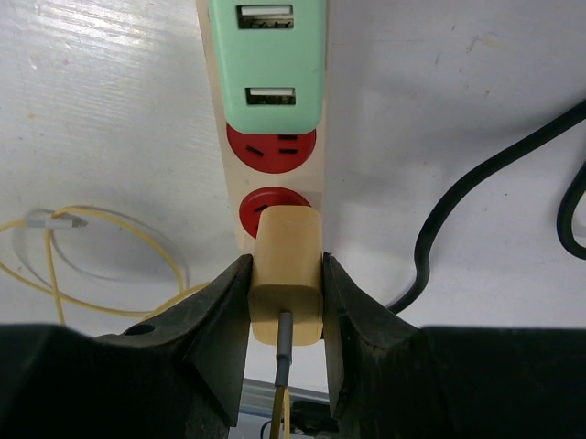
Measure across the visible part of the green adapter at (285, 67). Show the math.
True size ≈ 2.5 cm
Endpoints: (218, 67), (324, 67)
Size in the image = 324 - 218 = 106 px
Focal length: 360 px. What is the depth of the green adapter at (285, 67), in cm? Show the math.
Depth = focal length * true size / size in the image = 360 * 2.5 / 106 = 8.5 cm
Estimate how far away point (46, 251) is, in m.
0.254
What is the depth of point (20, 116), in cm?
18.5
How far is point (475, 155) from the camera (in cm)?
17.9
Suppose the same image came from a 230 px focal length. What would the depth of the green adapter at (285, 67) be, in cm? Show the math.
Depth = focal length * true size / size in the image = 230 * 2.5 / 106 = 5.4 cm
